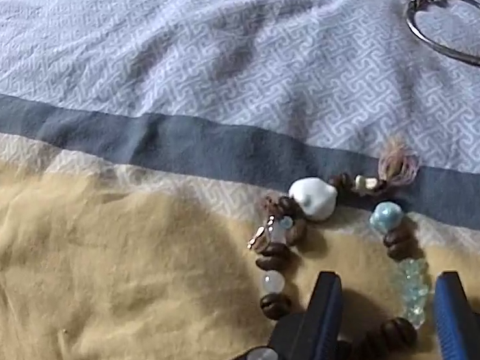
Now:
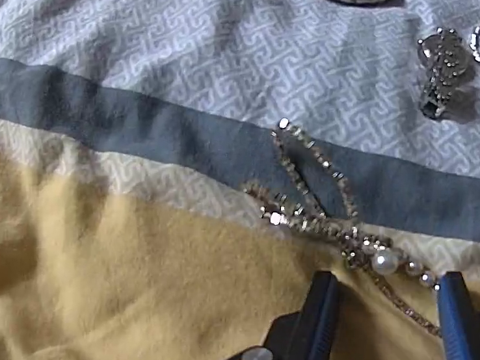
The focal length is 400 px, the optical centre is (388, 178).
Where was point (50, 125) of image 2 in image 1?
[264, 181]
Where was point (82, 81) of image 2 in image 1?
[288, 140]
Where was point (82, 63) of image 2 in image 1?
[283, 123]
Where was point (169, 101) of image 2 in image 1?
[374, 156]
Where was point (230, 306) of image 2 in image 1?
hidden
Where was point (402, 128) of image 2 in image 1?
out of view
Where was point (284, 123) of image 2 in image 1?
[478, 168]
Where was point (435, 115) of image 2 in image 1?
out of view
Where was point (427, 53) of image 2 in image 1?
out of view
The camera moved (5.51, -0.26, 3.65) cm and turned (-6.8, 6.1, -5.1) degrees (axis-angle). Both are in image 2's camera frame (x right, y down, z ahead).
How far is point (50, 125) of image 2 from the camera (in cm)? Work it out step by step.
Match in image 1: (264, 181)
Lens distortion: too large to triangulate
Depth ≈ 9.9 cm
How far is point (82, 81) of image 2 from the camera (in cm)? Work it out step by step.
Match in image 1: (288, 140)
Lens distortion: too large to triangulate
Depth ≈ 10.8 cm
